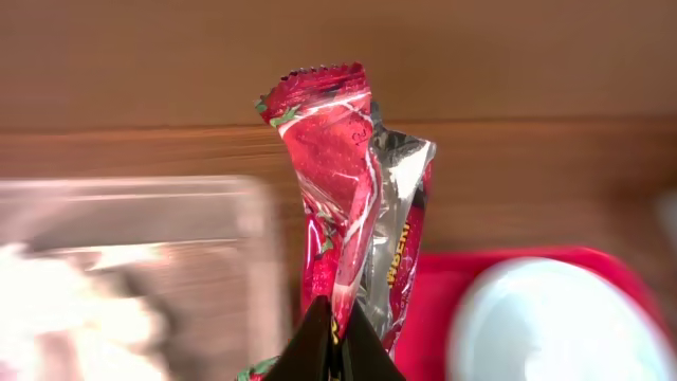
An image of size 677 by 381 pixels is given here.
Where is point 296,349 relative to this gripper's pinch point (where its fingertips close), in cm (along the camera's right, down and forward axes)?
(-0.7, -0.4, -3.1)

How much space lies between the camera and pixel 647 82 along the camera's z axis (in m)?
0.357

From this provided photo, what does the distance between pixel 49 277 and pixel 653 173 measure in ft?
1.869

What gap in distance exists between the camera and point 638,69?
334 mm

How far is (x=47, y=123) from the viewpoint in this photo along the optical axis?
0.962 ft

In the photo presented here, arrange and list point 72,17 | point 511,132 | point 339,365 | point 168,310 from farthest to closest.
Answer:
1. point 511,132
2. point 168,310
3. point 72,17
4. point 339,365

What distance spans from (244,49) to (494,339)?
0.300m

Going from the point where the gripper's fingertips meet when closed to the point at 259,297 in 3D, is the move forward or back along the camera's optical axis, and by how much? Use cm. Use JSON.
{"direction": "forward", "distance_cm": 17.8}

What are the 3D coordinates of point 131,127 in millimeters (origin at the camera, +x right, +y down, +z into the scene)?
(-190, -59, 312)

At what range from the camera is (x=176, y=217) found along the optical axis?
24.2cm

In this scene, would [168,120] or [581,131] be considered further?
[581,131]

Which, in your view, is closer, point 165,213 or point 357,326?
point 357,326

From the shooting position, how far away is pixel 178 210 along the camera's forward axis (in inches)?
9.11

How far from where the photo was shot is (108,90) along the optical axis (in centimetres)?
26.8

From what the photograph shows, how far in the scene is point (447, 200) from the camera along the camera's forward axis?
33.2cm

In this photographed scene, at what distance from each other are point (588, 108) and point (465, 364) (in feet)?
1.057

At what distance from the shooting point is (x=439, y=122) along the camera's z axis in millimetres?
368

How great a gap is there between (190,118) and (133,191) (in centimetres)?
12.1

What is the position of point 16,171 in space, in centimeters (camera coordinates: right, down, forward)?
(-27.2, -1.7, 28.7)

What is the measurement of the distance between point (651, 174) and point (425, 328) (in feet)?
1.067

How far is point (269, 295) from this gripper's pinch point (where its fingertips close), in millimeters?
194

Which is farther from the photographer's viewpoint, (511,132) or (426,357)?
(511,132)

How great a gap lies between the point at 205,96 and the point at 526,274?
0.319m

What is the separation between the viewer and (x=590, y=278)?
0.300m

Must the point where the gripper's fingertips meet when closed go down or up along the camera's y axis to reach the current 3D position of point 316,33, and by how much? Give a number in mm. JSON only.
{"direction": "up", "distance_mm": 147}

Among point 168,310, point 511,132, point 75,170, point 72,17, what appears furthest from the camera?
point 511,132

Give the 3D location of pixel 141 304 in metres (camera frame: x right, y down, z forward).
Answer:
(-0.139, 0.079, 0.240)
